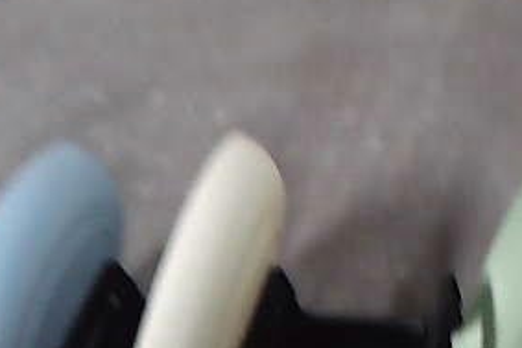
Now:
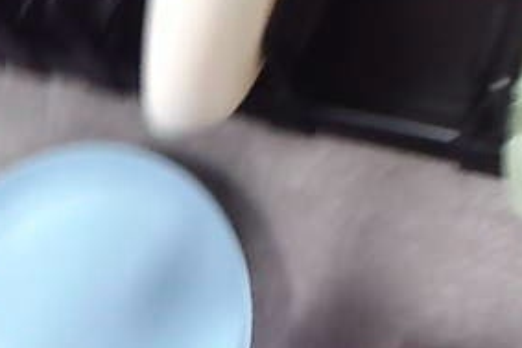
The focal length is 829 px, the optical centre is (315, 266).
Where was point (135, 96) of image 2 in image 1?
out of view
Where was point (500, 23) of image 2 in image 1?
out of view
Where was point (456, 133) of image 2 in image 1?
out of view
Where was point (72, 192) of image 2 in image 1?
out of view
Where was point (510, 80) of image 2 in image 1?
out of view
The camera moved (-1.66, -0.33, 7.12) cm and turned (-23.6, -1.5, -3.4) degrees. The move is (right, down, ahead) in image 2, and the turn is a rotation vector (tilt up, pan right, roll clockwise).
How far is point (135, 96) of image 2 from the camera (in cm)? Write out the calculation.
Same point in image 1: out of view, so can't triangulate
Estimated depth ≈ 45.4 cm
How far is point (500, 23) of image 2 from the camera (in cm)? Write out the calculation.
Same point in image 1: out of view, so can't triangulate
Estimated depth ≈ 39.3 cm
